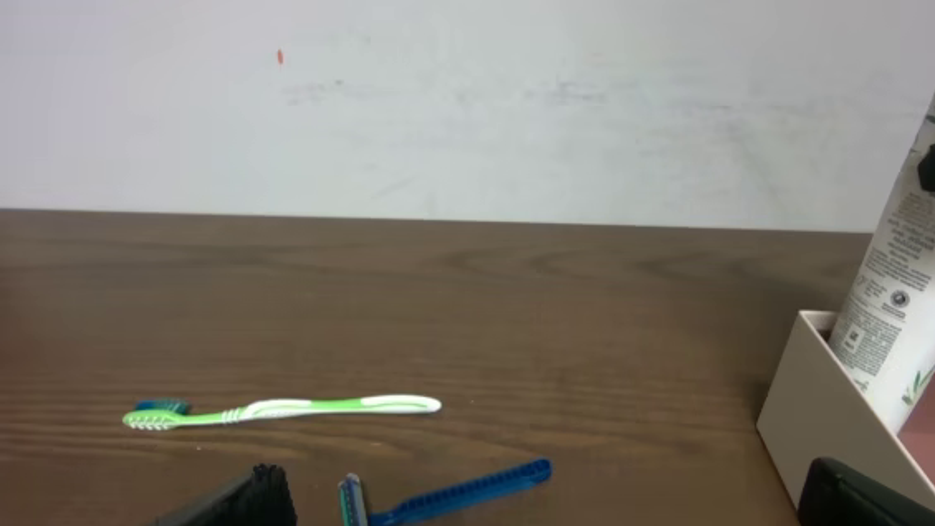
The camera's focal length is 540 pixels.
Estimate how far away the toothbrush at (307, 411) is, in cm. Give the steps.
True span ≈ 19.2 cm
Endpoints: (124, 415), (439, 409)
Span in the image = √((439 − 124)² + (415 − 409)²) = 315 px
Distance from the camera = focal length × true span ÷ span in the image = 540 × 19.2 ÷ 315 = 32.9 cm
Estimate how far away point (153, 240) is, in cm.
53.2
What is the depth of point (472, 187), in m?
0.60
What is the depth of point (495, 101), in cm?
55.3
